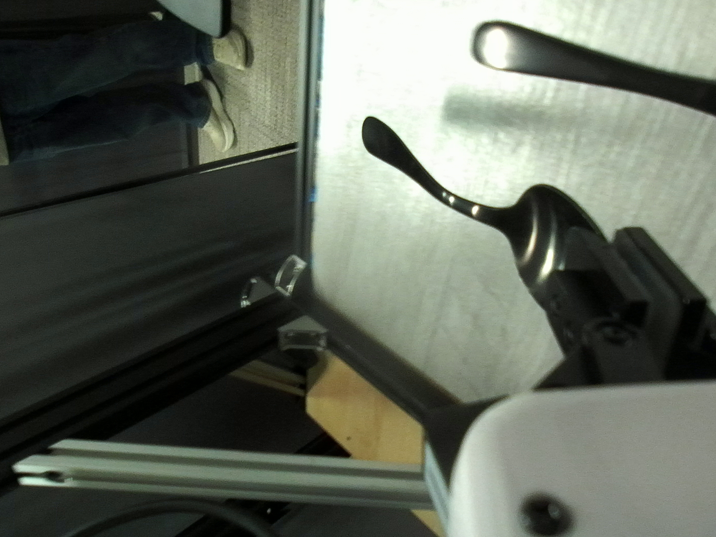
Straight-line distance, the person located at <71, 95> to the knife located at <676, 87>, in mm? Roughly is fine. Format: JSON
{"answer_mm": 2155}
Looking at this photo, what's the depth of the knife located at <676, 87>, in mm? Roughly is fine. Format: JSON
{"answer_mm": 205}
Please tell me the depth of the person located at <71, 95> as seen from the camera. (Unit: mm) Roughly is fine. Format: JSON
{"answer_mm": 1955}
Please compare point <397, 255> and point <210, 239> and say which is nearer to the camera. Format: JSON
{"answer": "point <397, 255>"}
